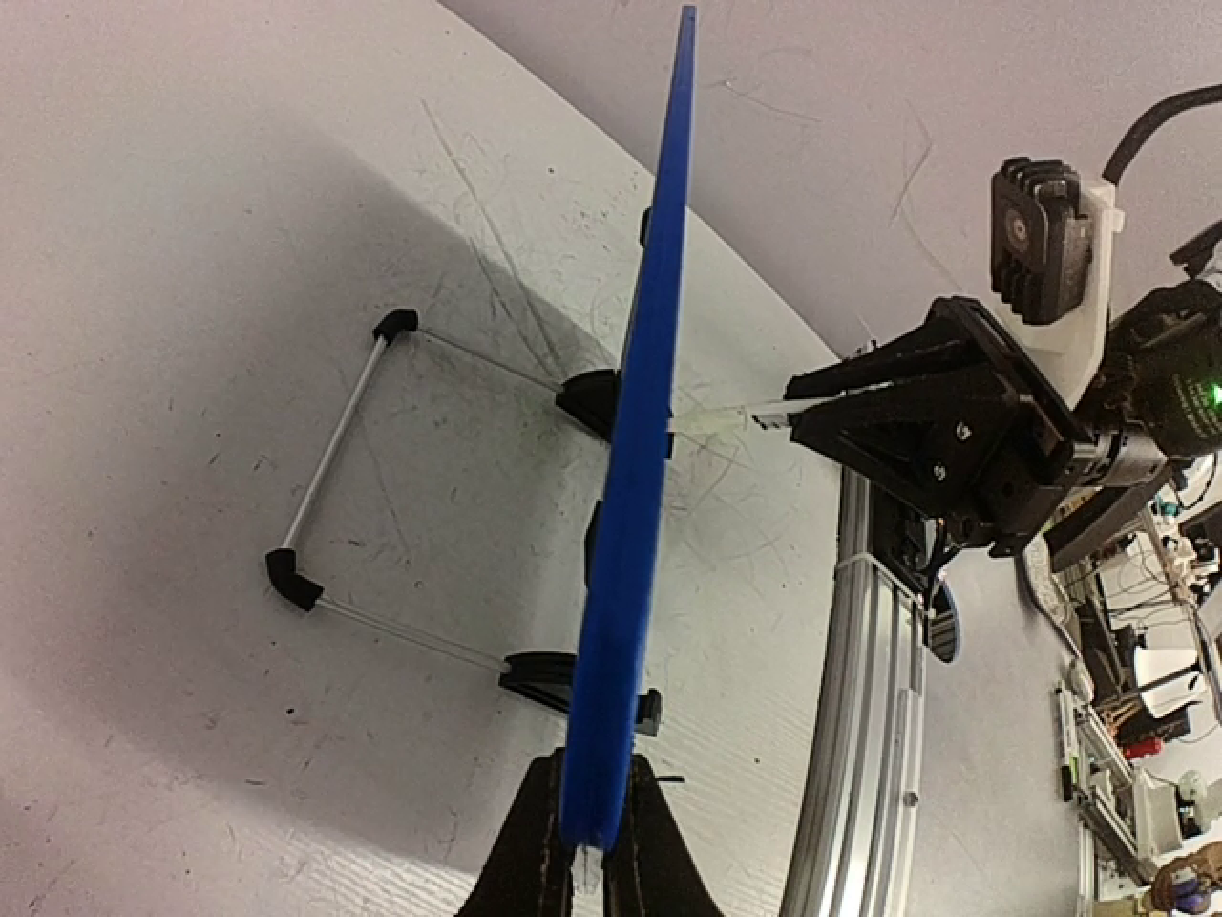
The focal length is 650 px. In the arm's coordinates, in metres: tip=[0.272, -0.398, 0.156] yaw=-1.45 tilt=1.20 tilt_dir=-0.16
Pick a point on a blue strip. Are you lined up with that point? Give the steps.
Blue strip: at (600, 715)
Going straight down, the gripper lands at: (343, 814)
Error right in the picture ≈ -0.026 m (as if seen from straight overhead; perspective puts the point's pixel right of the landing spot)
Error up in the picture ≈ -0.002 m
Picture right, in the arm's axes = (cos(yaw), sin(yaw)) = (cos(-1.45), sin(-1.45)) = (0.121, -0.993)
Picture up, in the arm's axes = (-sin(yaw), cos(yaw)) = (0.993, 0.121)
Move = error right × picture right + error up × picture up = -0.026 × (0.121, -0.993) + (-0.002) × (0.993, 0.121) = (-0.005, 0.026) m
New position = tip + move = (0.272, -0.398) + (-0.005, 0.026) = (0.267, -0.372) m
Distance to move = √((-0.005)² + 0.026²) = 0.026 m
Lined up (within 0.02 m)? 0.026 ≥ 0.02, so no
